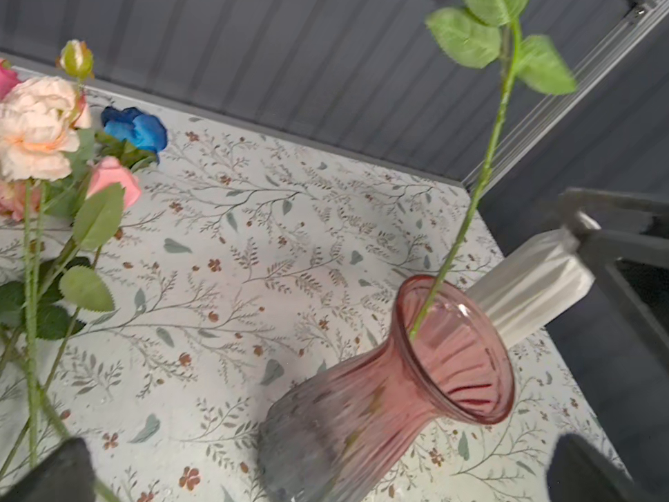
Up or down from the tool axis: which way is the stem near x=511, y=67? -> up
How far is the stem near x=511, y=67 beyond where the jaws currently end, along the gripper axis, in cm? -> 23.4 cm
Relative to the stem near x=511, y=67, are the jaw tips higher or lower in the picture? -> lower
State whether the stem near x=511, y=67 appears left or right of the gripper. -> right
